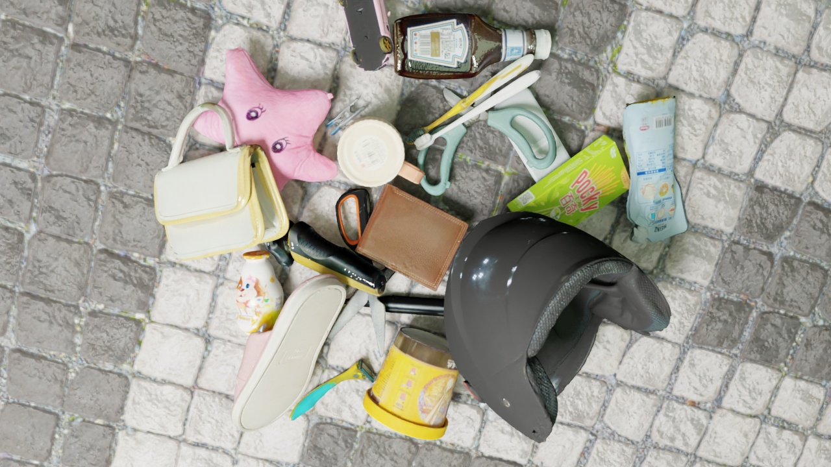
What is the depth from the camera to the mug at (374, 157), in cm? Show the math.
Opposite edges: (342, 172), (423, 172)
Physical span across the view ≈ 10.0 cm
Apparent span = 423 − 342 = 81 px
Focal length ≈ 600 px
Distance from the camera = focal length × physical span ÷ apparent span = 600 × 10.0 ÷ 81 = 74.1 cm
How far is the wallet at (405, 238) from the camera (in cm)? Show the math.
Opposite edges: (370, 216), (453, 258)
Physical span across the view ≈ 12.1 cm
Apparent span = √((453 − 370)² + (258 − 216)²) = 93 px
Distance from the camera = focal length × physical span ÷ apparent span = 600 × 12.1 ÷ 93 = 78.1 cm
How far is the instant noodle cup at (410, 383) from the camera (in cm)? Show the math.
Opposite edges: (433, 333), (397, 432)
Physical span across the view ≈ 14.2 cm
Apparent span = √((433 − 397)² + (432 − 333)²) = 105 px
Distance from the camera = focal length × physical span ÷ apparent span = 600 × 14.2 ÷ 105 = 81.1 cm
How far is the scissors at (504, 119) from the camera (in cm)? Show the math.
Opposite edges: (425, 190), (547, 118)
Physical span across the view ≈ 18.2 cm
Apparent span = √((547 − 425)² + (190 − 118)²) = 142 px
Distance from the camera = focal length × physical span ÷ apparent span = 600 × 18.2 ÷ 142 = 76.9 cm
